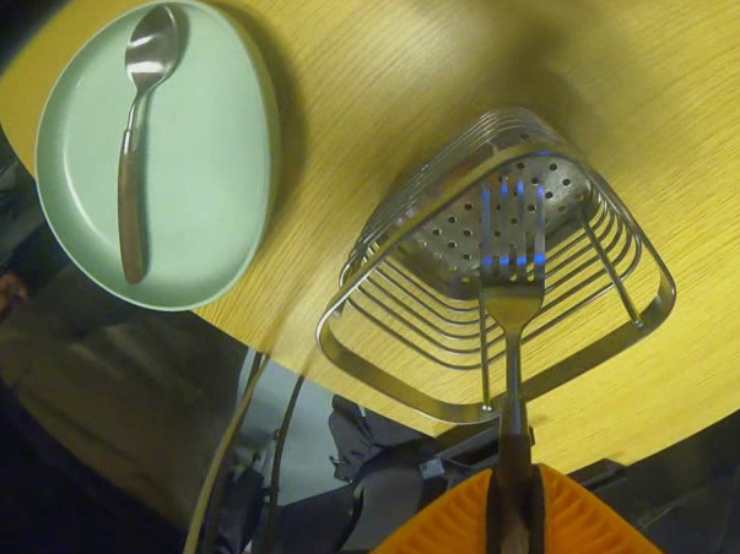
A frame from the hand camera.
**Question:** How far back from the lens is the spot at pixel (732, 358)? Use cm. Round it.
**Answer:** ~20 cm

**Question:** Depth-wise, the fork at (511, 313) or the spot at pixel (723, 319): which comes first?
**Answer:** the fork at (511, 313)

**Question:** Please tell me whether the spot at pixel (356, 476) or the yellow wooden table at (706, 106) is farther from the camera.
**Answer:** the spot at pixel (356, 476)

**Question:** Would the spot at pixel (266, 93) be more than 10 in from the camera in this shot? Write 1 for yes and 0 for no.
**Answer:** 0

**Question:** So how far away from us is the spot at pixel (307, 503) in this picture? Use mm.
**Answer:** ~2099 mm

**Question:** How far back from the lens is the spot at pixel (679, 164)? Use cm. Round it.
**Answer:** ~15 cm

